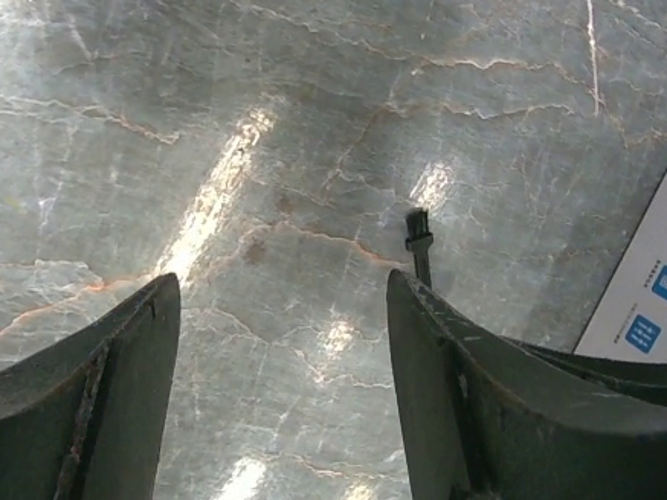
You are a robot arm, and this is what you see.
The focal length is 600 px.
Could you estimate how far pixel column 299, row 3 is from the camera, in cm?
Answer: It's 21.4 cm away.
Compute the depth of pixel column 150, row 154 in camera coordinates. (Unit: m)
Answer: 0.217 m, roughly.
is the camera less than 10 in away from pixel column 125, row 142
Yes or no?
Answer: yes
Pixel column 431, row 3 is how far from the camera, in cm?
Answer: 23.4 cm.
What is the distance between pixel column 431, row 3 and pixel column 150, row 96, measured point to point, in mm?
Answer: About 115 mm.
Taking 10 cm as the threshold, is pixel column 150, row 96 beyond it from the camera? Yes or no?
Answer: yes
